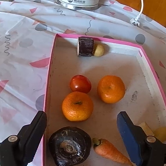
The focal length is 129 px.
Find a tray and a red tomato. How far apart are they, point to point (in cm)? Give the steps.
Tray: pixel (48, 79), depth ≈ 17.2 cm
Red tomato: pixel (80, 83), depth ≈ 17.9 cm
Difference across the image ≈ 4.3 cm
Depth difference = 17.9 − 17.2 = 0.7 cm
Straight-line distance = √(difference across the image² + depth difference²) = √(4.3² + 0.7²) = 4.4 cm
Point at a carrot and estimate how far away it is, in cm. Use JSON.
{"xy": [110, 151], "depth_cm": 13.2}
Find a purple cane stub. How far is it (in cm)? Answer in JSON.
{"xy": [85, 46], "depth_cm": 21.8}
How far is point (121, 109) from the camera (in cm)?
19.0
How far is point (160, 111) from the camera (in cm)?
18.9
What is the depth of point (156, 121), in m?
0.186
